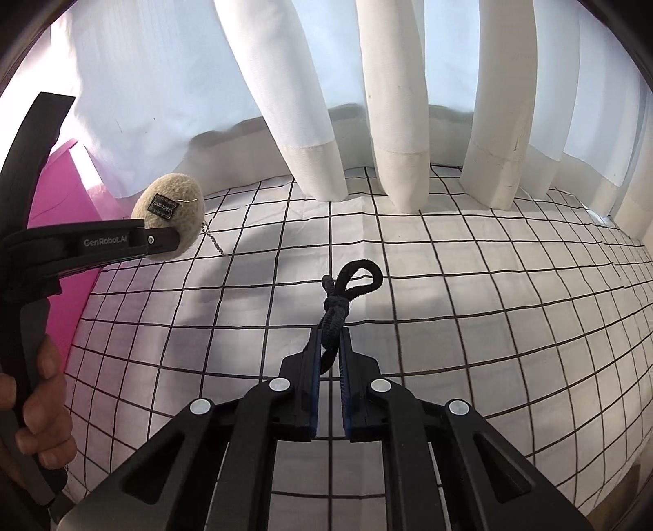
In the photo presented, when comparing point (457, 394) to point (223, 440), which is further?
point (457, 394)

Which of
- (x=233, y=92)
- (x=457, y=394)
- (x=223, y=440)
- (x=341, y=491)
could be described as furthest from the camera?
(x=233, y=92)

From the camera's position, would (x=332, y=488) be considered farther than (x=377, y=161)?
No

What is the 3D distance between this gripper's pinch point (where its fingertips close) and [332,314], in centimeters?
1.8

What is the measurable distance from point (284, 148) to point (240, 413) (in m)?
0.222

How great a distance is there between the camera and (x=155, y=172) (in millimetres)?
226

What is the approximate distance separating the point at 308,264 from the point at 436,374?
13.0 cm

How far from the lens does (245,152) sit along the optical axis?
0.909 feet

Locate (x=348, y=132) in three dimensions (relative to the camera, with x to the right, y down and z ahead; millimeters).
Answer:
(24, -173, 264)

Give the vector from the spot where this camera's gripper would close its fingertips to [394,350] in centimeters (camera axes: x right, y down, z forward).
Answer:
(4.3, 1.1, 2.6)

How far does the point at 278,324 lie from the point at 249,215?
14.1 cm

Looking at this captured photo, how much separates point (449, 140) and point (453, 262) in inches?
7.31

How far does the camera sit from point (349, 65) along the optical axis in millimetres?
196

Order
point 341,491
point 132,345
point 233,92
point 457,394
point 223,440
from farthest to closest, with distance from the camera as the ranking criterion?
1. point 233,92
2. point 132,345
3. point 457,394
4. point 341,491
5. point 223,440

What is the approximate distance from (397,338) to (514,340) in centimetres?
9.3

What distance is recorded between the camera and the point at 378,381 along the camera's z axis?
0.079 metres

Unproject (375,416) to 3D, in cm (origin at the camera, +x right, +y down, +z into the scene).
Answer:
(1.5, 4.2, 6.7)

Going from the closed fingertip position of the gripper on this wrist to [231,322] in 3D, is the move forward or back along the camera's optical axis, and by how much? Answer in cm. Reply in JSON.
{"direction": "forward", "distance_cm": 5.3}

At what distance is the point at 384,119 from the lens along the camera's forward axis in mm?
169

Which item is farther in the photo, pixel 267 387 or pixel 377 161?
pixel 377 161

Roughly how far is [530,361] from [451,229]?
141 millimetres

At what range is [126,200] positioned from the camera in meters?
0.230

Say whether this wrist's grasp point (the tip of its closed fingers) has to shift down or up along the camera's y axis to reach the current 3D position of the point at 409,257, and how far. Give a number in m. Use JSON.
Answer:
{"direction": "up", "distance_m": 0.053}

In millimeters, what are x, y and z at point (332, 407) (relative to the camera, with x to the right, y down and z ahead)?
(3, 78, 138)

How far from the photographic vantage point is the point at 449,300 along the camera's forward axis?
173mm

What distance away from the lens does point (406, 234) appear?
21.8 cm

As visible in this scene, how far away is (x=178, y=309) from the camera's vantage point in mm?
195
